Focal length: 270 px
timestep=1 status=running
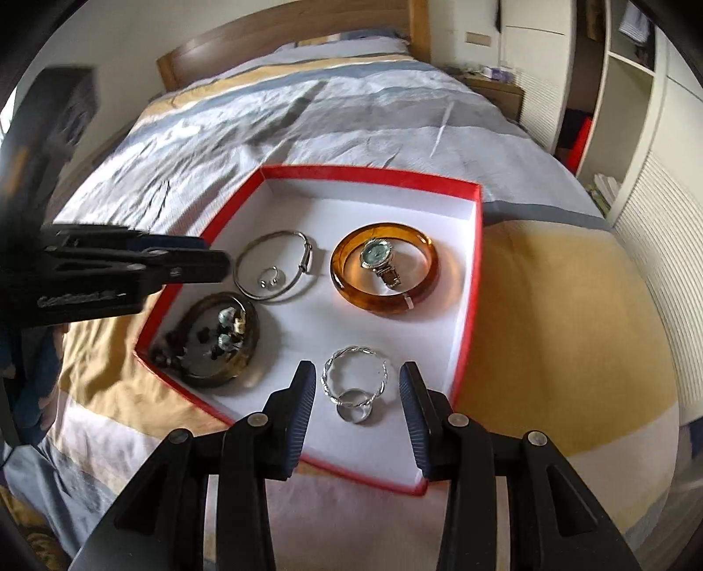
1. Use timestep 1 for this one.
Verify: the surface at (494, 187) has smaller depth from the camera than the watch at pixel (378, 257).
No.
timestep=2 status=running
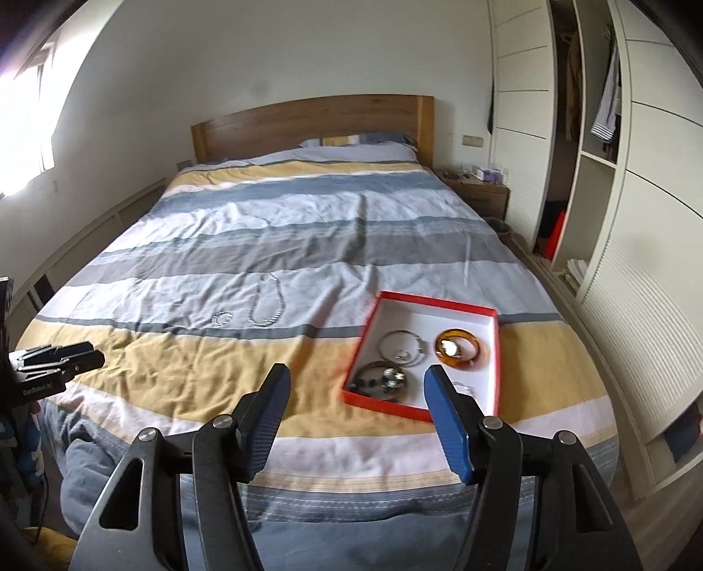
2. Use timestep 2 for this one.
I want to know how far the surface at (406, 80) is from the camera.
1.436 m.
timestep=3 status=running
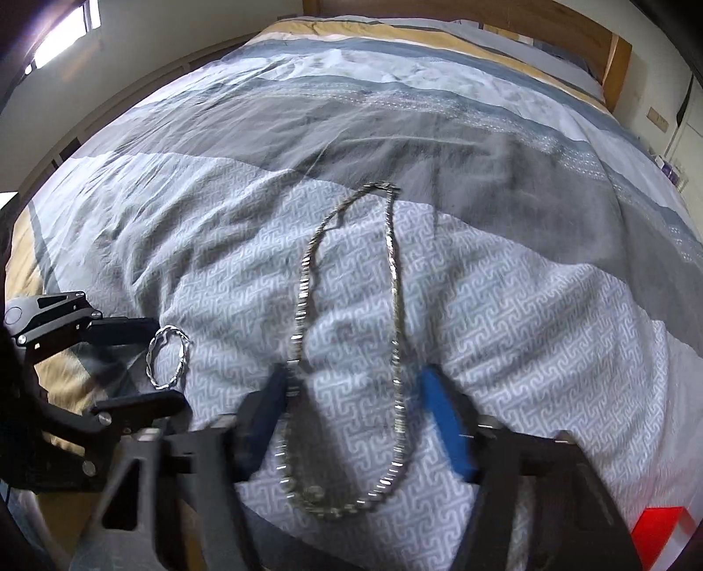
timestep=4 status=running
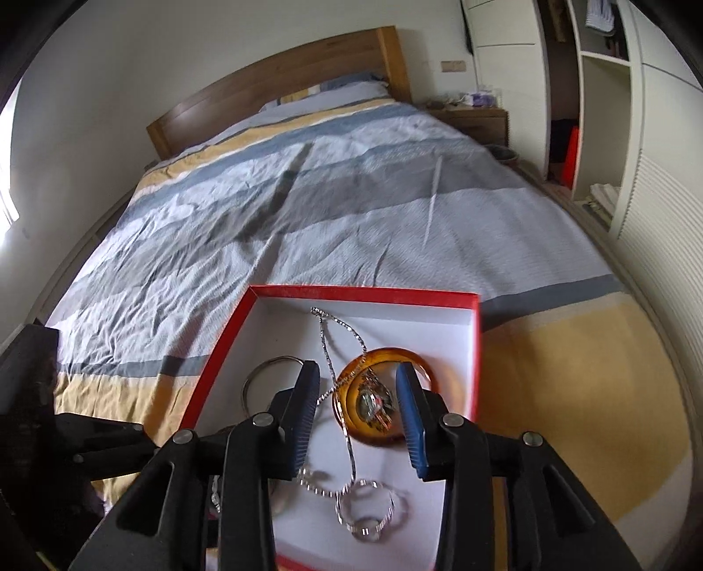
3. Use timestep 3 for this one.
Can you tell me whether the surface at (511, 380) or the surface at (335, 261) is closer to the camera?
The surface at (511, 380).
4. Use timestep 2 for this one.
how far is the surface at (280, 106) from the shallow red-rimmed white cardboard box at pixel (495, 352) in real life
2.015 m.
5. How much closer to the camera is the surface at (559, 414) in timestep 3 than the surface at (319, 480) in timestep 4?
0.070 m.
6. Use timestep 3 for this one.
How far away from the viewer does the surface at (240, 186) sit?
0.172 m.
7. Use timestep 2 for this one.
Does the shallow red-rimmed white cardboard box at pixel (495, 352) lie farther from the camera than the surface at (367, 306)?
No.
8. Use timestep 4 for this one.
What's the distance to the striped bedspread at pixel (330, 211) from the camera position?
0.367 m.
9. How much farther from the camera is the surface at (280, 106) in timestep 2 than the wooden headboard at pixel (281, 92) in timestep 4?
0.242 m.
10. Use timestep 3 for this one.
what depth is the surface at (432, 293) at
0.122 m.
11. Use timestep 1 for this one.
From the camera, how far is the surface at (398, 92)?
0.433 m.
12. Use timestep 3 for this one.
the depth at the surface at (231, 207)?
0.161 m.
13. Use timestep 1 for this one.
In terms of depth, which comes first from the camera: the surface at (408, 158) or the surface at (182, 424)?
The surface at (182, 424).
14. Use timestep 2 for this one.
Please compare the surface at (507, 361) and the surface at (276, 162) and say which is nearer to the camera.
The surface at (507, 361).
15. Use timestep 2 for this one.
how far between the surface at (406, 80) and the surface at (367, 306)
1.861 m.
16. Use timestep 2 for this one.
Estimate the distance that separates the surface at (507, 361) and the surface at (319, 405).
0.290 m.
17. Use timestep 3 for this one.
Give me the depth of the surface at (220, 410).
0.101 m.
